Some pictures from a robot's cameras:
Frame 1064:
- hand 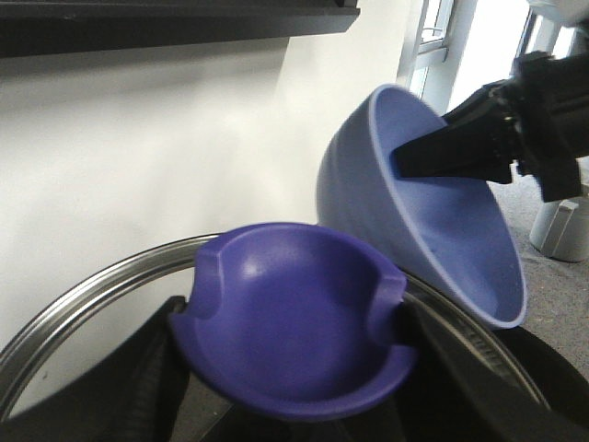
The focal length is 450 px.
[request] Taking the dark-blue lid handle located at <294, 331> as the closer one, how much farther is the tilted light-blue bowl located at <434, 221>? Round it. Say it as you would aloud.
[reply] twenty centimetres
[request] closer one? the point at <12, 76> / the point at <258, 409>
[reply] the point at <258, 409>
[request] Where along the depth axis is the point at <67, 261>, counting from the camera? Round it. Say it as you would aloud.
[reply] thirty-three centimetres
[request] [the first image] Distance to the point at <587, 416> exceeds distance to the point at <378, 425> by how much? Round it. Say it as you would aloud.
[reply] fourteen centimetres
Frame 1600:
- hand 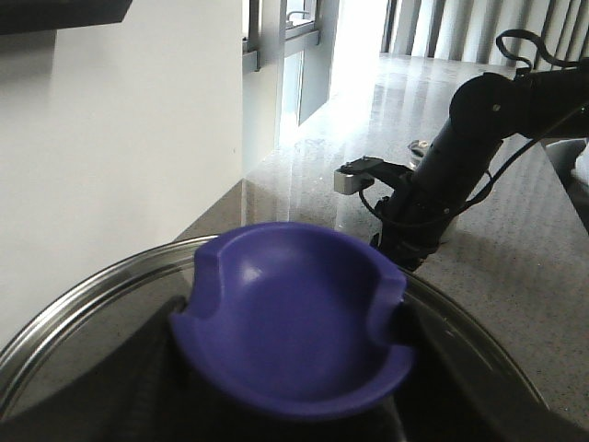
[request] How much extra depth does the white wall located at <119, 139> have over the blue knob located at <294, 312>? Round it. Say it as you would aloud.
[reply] thirty-five centimetres
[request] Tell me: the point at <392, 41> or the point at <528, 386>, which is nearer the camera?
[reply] the point at <528, 386>
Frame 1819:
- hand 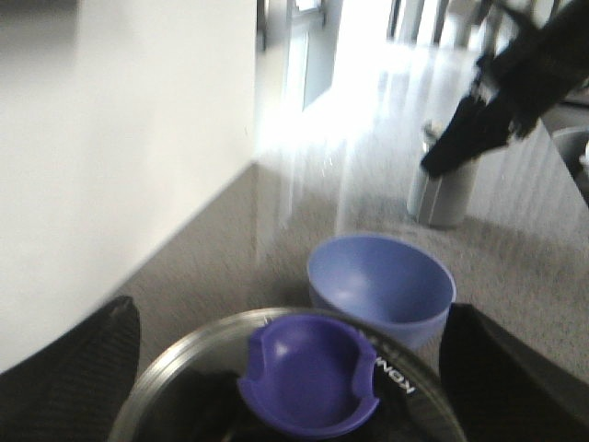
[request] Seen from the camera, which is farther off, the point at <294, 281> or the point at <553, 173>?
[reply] the point at <553, 173>
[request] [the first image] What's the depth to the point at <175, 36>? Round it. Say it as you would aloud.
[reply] twenty-six centimetres
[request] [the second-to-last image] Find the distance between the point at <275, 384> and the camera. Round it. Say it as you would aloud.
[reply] ten centimetres
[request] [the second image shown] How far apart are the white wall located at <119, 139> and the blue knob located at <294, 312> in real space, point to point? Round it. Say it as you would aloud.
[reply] forty-one centimetres
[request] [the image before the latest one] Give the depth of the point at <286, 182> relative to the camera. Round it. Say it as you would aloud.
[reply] eighty-three centimetres
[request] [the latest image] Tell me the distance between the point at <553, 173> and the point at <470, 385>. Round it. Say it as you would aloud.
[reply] ninety-four centimetres
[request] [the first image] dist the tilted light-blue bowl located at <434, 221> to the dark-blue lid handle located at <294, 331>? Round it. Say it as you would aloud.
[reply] twenty-two centimetres
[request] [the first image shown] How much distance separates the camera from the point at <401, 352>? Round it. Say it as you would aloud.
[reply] ten centimetres
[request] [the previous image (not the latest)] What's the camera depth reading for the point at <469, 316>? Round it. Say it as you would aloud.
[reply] seventeen centimetres
